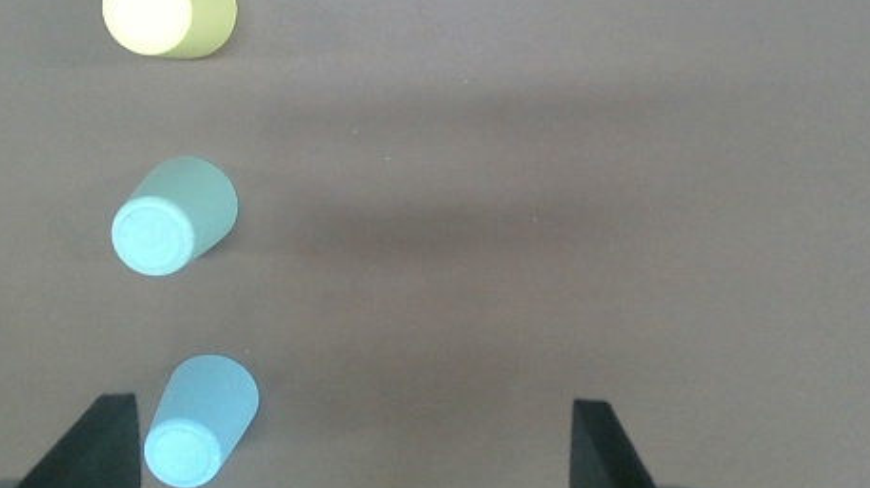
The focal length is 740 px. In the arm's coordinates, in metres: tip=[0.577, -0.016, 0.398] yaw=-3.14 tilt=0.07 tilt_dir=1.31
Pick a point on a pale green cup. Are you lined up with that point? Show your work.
Pale green cup: at (173, 215)
Going straight down, the gripper lands at: (401, 131)
Error right in the picture ≈ -0.147 m
Error up in the picture ≈ -0.040 m
Picture right, in the arm's axes = (cos(yaw), sin(yaw)) = (cos(-3.14), sin(-3.14)) = (-1.000, -0.002)
Picture up, in the arm's axes = (-sin(yaw), cos(yaw)) = (0.002, -1.000)
Move = error right · picture right + error up · picture up = -0.147 · (-1.000, -0.002) + (-0.040) · (0.002, -1.000) = (0.147, 0.040) m
Goal = tip + move = (0.577, -0.016) + (0.147, 0.040) = (0.724, 0.024) m
Length of the move = √(0.147² + 0.040²) = 0.152 m
Lined up (within 0.02 m)? 0.152 ≥ 0.02, so no
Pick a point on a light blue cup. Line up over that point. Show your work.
Light blue cup: at (202, 418)
Going straight down, the gripper lands at: (401, 131)
Error right in the picture ≈ -0.144 m
Error up in the picture ≈ -0.197 m
Picture right, in the arm's axes = (cos(yaw), sin(yaw)) = (cos(-3.14), sin(-3.14)) = (-1.000, -0.002)
Picture up, in the arm's axes = (-sin(yaw), cos(yaw)) = (0.002, -1.000)
Move = error right · picture right + error up · picture up = -0.144 · (-1.000, -0.002) + (-0.197) · (0.002, -1.000) = (0.144, 0.197) m
Goal = tip + move = (0.577, -0.016) + (0.144, 0.197) = (0.721, 0.181) m
Length of the move = √(0.144² + 0.197²) = 0.244 m
Already lined up (within 0.02 m)? 0.244 ≥ 0.02, so no
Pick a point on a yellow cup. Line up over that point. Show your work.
Yellow cup: at (170, 10)
Going straight down, the gripper lands at: (401, 131)
Error right in the picture ≈ -0.141 m
Error up in the picture ≈ 0.092 m
Picture right, in the arm's axes = (cos(yaw), sin(yaw)) = (cos(-3.14), sin(-3.14)) = (-1.000, -0.002)
Picture up, in the arm's axes = (-sin(yaw), cos(yaw)) = (0.002, -1.000)
Move = error right · picture right + error up · picture up = -0.141 · (-1.000, -0.002) + 0.092 · (0.002, -1.000) = (0.141, -0.092) m
Goal = tip + move = (0.577, -0.016) + (0.141, -0.092) = (0.718, -0.108) m
Length of the move = √(0.141² + (-0.092)²) = 0.168 m
Already lined up (within 0.02 m)? 0.168 ≥ 0.02, so no
